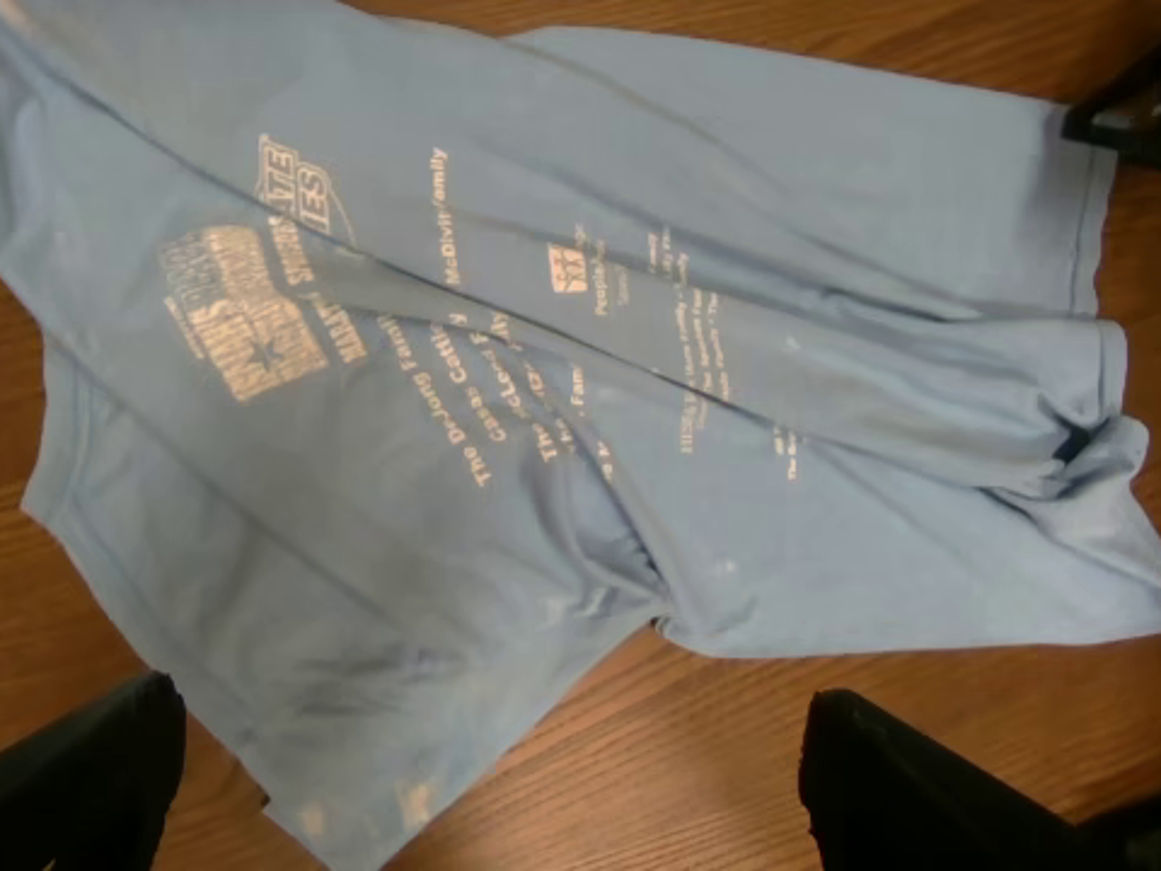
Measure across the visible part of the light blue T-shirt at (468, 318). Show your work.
Actual span ≈ 58.2 cm
Edges: (42, 446), (1061, 141)
Span in the image = sqrt((1061 - 42)^2 + (446 - 141)^2) = 1064 px
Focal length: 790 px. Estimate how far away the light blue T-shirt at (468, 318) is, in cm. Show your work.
Depth = focal length * actual span / span in the image = 790 * 58.2 / 1064 = 43.2 cm
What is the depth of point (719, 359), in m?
0.430
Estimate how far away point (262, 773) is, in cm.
40.7
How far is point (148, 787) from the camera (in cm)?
8.7
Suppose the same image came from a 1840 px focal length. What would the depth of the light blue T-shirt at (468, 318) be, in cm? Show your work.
Depth = focal length * actual span / span in the image = 1840 * 58.2 / 1064 = 100.6 cm
